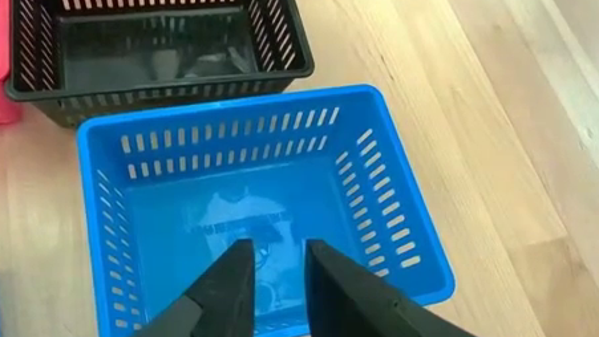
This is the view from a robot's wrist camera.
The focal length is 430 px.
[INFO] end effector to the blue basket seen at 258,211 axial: 135 mm
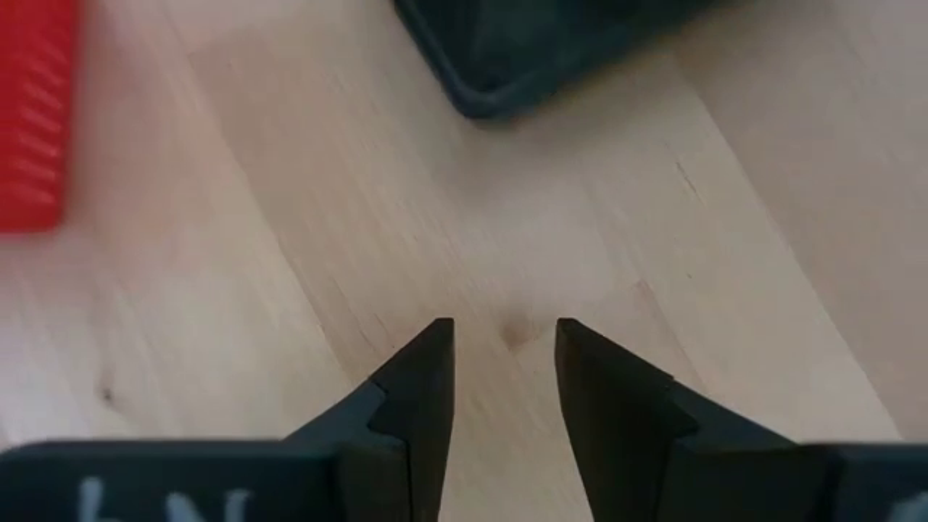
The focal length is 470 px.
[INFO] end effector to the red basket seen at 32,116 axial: 39 mm
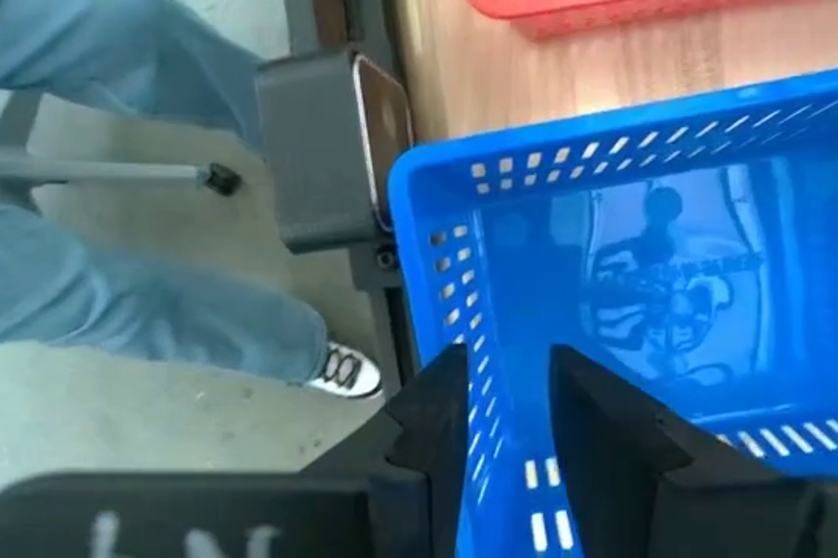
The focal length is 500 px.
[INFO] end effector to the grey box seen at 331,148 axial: 19 mm
